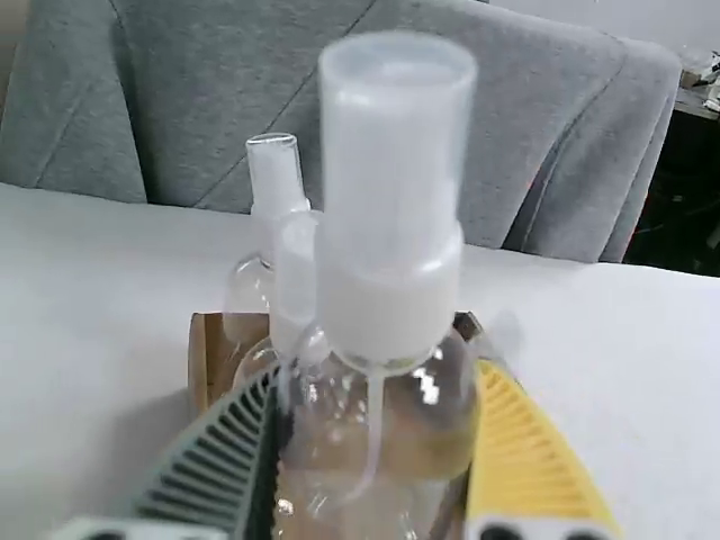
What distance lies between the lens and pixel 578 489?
8.0 centimetres

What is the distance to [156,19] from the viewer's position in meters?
0.35

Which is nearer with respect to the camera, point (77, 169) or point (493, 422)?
point (493, 422)

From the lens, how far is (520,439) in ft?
0.30

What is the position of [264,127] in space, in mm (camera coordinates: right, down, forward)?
(-78, -117, 413)

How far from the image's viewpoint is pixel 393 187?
6.9 cm

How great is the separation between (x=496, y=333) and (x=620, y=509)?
14.6 centimetres

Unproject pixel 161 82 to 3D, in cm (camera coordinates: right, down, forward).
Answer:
(-15.2, -14.4, 38.8)

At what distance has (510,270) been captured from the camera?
0.48 metres

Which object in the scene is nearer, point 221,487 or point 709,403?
point 221,487

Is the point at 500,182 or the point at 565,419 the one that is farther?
the point at 500,182

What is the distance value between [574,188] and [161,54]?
370mm

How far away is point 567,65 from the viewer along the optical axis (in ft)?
1.28

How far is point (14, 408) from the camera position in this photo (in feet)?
0.85

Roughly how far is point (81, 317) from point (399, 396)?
0.969 ft

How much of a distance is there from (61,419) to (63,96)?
0.25 m

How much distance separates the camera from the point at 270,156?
19.0cm

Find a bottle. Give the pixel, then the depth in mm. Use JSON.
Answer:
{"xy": [378, 450], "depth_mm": 88}
